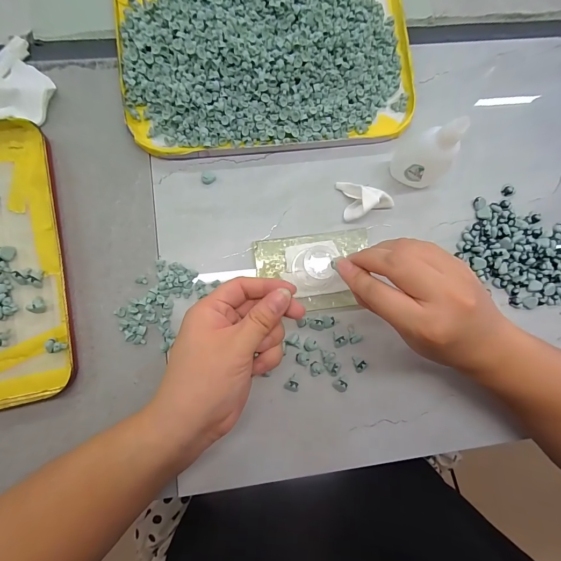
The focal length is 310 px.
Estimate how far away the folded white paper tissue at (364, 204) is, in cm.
28.3
